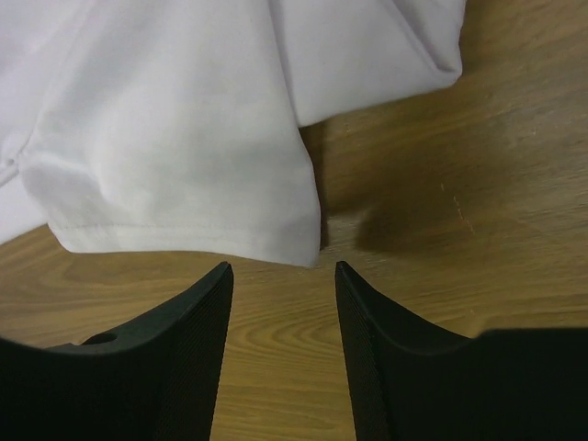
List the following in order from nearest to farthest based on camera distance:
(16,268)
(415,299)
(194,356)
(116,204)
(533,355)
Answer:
(533,355), (194,356), (415,299), (116,204), (16,268)

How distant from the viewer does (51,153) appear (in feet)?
0.632

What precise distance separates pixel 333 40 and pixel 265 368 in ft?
0.625

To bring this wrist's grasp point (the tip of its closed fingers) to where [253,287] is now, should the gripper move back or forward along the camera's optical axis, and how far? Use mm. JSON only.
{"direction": "forward", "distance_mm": 47}

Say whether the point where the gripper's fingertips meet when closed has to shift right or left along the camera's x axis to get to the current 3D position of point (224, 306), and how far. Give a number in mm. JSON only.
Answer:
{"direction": "left", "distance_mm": 20}

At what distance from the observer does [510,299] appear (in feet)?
0.466

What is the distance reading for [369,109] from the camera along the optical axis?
130 mm

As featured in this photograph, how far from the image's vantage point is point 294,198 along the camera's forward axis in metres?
0.156

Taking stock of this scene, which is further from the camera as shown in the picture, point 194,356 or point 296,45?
point 296,45

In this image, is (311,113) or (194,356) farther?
(311,113)

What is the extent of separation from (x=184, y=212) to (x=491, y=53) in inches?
5.85

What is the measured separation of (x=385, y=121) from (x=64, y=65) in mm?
144

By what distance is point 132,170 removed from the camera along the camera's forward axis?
182 millimetres

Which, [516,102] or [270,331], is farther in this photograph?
[270,331]

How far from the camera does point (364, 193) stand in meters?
0.145

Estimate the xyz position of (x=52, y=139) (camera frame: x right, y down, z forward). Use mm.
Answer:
(-127, -43, 186)

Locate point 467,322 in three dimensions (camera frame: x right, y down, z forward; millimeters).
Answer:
(74, 43, 154)

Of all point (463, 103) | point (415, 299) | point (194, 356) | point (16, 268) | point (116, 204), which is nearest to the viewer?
point (194, 356)

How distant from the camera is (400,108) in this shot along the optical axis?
125mm

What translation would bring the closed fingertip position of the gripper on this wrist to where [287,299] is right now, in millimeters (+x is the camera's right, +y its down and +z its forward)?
(1, 21, 42)

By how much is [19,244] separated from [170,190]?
18.3 cm

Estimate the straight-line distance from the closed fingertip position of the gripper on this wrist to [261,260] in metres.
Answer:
0.037

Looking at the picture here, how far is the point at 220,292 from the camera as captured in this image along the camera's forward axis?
0.407 ft

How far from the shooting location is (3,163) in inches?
8.60

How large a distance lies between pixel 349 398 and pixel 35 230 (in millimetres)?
246

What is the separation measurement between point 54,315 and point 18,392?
1.098ft

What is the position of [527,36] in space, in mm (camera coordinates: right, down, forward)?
(66, -53, 102)
